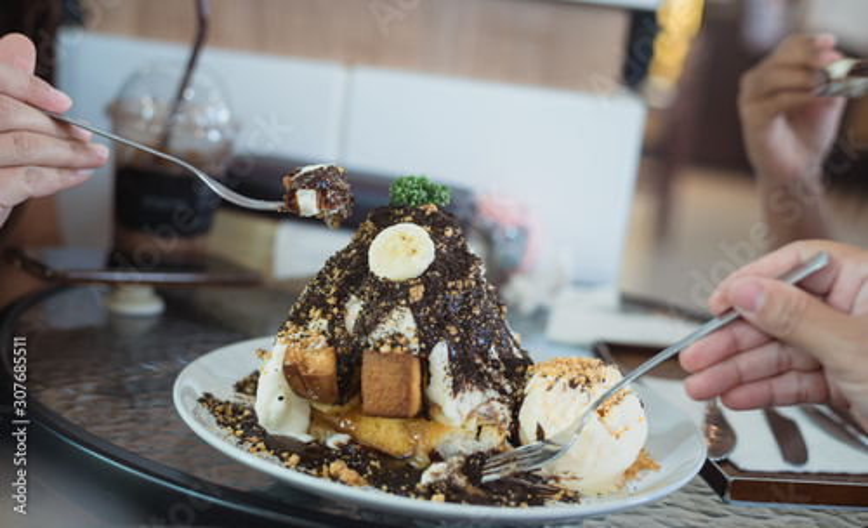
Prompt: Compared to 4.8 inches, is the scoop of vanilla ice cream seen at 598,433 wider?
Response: nope

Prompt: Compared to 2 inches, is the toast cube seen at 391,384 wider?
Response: nope

